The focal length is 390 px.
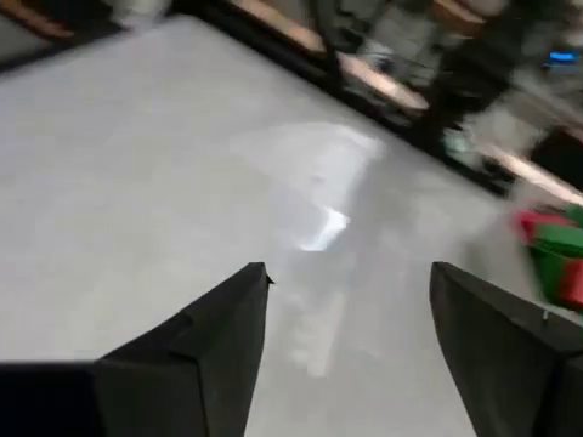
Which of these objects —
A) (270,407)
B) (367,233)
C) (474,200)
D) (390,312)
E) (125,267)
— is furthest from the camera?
(474,200)

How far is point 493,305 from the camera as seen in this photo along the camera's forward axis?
0.076 meters

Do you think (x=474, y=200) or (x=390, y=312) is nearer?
(x=390, y=312)

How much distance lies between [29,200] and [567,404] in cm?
28.4

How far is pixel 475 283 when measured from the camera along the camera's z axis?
0.291 ft

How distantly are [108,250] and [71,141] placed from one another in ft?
0.336

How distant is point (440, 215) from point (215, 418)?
0.415 meters

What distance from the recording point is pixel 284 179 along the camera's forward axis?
14.59 inches

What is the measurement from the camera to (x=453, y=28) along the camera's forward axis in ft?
1.462

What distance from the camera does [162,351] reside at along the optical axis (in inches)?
2.44

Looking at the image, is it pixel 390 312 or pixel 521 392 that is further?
pixel 390 312

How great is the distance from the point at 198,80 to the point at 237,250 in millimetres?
227

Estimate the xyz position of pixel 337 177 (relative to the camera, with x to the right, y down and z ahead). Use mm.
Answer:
(48, -42, 408)

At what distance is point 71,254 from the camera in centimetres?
23.8

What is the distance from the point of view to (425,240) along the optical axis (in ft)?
1.297

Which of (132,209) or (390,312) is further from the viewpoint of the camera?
(390,312)

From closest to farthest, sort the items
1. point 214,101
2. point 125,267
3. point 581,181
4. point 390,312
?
1. point 125,267
2. point 390,312
3. point 214,101
4. point 581,181

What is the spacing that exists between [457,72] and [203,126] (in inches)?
11.94

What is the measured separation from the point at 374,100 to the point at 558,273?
327mm

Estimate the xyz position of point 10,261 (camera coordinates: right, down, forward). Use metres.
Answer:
(-0.155, 0.024, 0.221)

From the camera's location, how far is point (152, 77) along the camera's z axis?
39.5cm

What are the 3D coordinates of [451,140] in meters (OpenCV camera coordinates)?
(0.215, -0.105, 0.521)

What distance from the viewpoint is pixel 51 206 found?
253mm
